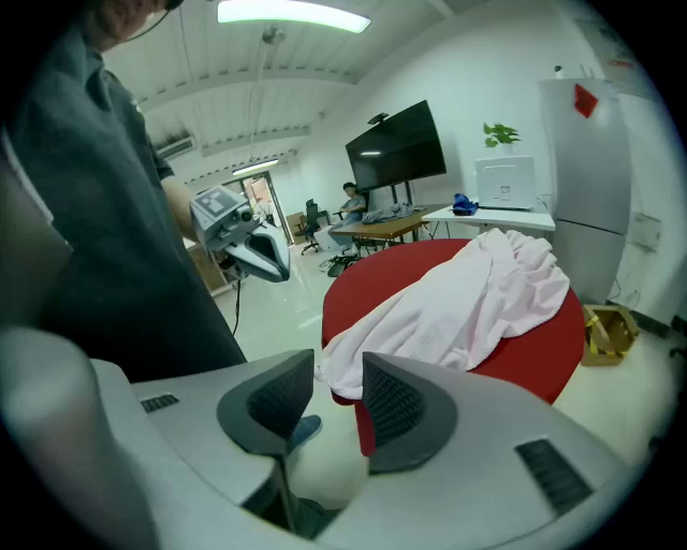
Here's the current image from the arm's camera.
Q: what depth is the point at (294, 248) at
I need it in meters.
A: 4.686 meters
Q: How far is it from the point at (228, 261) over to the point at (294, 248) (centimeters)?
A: 468.1 centimeters
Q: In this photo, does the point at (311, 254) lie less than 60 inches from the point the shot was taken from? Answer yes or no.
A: no
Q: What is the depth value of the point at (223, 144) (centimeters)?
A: 220.6 centimeters
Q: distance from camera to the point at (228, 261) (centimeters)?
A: 22.8 centimeters
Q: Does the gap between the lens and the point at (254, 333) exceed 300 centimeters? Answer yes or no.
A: no
